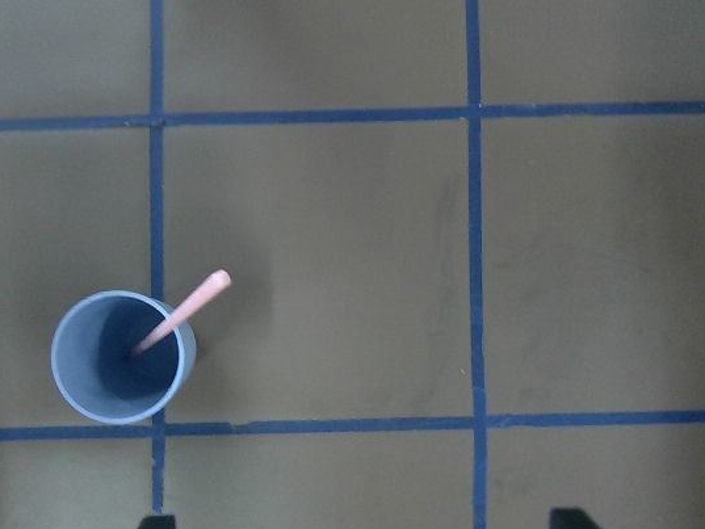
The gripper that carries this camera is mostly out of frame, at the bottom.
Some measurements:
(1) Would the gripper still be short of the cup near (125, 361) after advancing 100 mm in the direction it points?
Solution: Yes.
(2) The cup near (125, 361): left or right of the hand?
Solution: The answer is left.
